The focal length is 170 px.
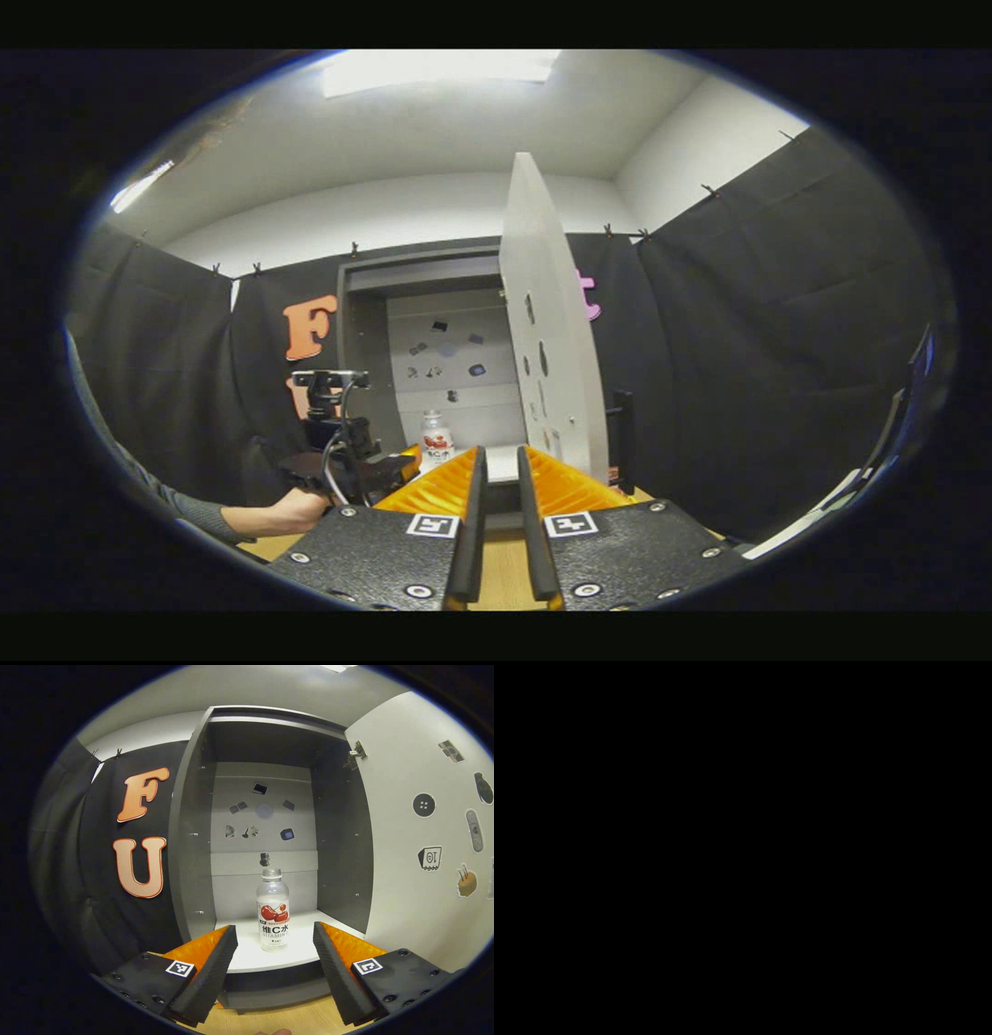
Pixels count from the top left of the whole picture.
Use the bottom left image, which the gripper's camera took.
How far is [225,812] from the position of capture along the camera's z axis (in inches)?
20.94

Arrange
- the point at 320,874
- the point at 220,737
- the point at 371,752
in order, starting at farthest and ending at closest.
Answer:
the point at 320,874 > the point at 220,737 > the point at 371,752

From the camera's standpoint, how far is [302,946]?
0.293m

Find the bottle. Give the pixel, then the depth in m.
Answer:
(273, 910), 0.285 m

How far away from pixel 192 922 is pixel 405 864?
0.374 meters

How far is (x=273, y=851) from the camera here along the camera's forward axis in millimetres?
526

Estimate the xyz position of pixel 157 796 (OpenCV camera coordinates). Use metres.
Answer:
(-0.450, -0.288, 0.687)

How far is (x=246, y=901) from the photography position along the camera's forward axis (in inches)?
19.92

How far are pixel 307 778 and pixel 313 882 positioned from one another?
44.7 cm

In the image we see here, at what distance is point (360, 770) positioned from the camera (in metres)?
0.277

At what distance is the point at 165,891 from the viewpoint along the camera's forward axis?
0.656m

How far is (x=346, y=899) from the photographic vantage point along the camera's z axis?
1.185 feet

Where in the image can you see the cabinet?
[263, 742]

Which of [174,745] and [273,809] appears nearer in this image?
[273,809]

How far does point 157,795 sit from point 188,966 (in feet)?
2.712

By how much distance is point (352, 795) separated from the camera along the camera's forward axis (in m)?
0.330

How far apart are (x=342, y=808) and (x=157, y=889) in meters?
0.783

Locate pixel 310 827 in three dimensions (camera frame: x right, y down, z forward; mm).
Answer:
(218, -92, 547)

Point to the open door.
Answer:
[428,834]

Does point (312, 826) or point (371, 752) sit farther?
point (312, 826)
